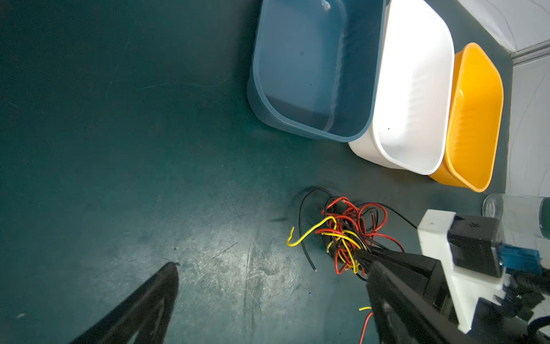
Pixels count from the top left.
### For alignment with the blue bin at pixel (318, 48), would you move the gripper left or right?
Right.

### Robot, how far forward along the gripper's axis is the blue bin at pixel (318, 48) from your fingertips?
27.3 cm.

